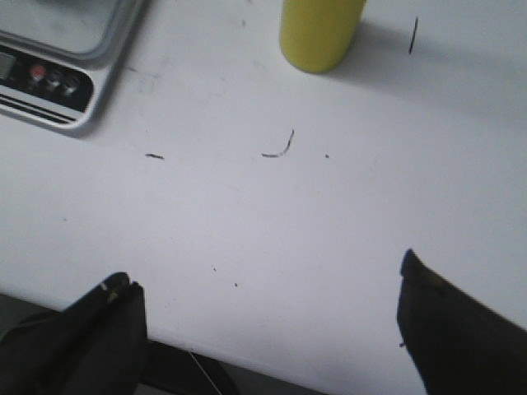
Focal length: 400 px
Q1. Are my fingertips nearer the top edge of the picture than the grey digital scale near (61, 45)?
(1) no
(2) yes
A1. 1

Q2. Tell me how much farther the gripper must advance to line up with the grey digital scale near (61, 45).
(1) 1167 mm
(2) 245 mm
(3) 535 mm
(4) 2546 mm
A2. 2

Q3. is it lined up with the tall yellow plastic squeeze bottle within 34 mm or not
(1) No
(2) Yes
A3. 1

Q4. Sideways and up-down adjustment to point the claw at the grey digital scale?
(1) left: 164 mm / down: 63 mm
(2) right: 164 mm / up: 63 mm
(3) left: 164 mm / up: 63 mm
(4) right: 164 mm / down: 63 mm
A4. 3

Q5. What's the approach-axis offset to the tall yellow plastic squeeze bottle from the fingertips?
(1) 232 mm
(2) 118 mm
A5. 1

